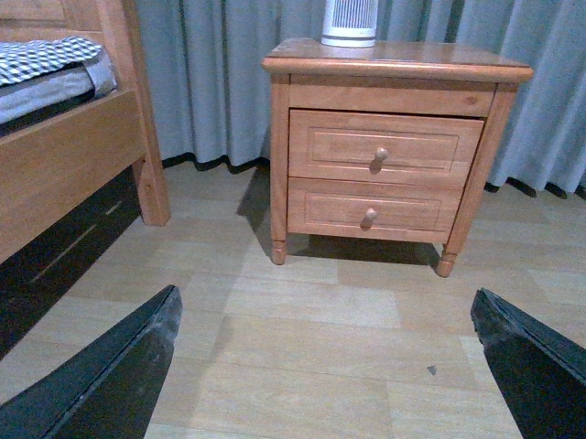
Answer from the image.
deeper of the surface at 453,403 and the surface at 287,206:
The surface at 287,206
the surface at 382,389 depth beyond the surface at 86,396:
0.56 meters
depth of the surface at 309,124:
0.71 meters
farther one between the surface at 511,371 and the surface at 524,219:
The surface at 524,219
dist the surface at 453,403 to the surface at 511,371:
0.62 meters
